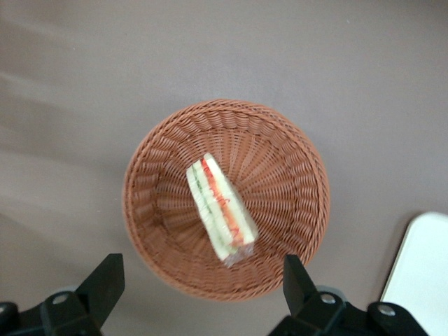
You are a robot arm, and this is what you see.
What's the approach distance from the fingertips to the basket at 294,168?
approximately 25.0 centimeters

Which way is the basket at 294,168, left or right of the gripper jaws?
right

